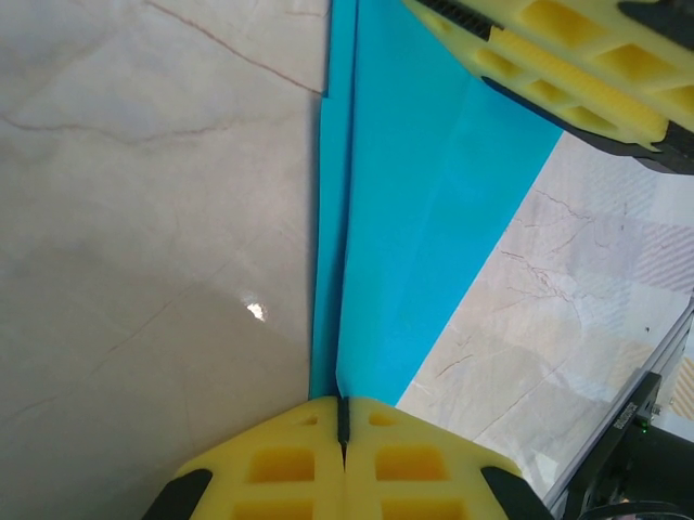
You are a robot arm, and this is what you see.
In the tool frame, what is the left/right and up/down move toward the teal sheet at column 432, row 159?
0.8 in right; 2.0 in up.
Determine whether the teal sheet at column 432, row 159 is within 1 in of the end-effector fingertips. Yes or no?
No.
